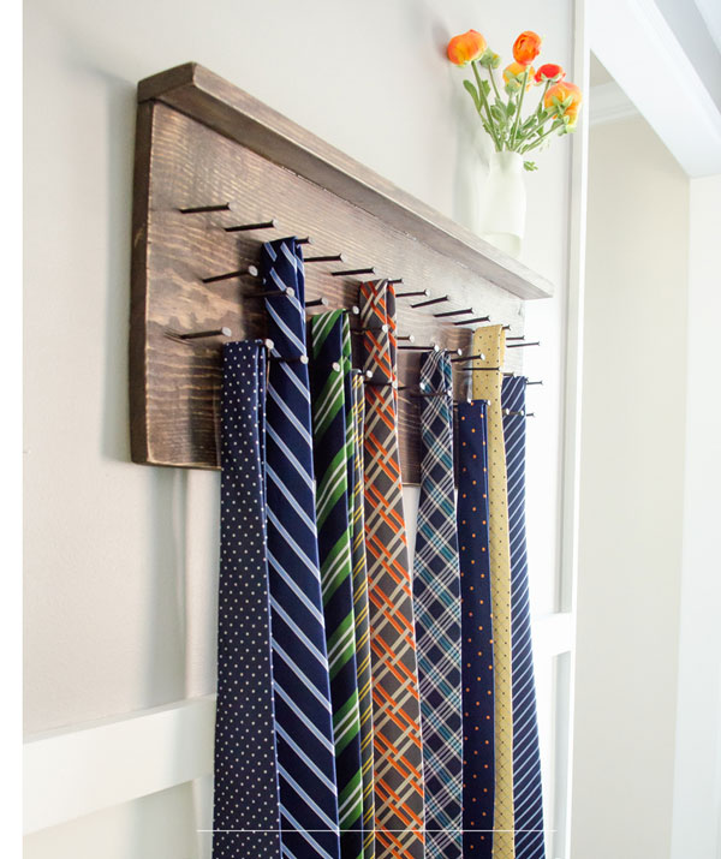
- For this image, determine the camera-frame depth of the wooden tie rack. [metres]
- Roughly 1.25 m.
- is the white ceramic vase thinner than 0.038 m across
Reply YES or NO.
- NO.
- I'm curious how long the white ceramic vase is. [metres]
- Roughly 0.13 m.
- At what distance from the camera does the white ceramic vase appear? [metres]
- Roughly 1.66 m.
